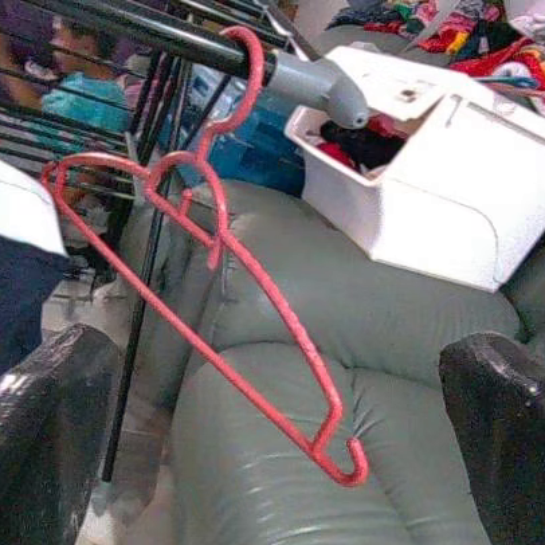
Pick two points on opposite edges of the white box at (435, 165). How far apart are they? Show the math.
Physical size ≈ 29.0 cm
Endpoints: (385, 263), (479, 83)
Size in the image = √((479 - 385)² + (263 - 83)²) = 203 px
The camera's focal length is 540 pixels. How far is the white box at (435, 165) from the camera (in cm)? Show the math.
Distance from the camera = focal length × physical size / size in the image = 540 × 29.0 / 203 = 77.1 cm
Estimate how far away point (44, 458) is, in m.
0.07
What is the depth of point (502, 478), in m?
0.08
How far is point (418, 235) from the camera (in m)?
0.88
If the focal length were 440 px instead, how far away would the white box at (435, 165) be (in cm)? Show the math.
Distance from the camera = focal length × physical size / size in the image = 440 × 29.0 / 203 = 62.9 cm
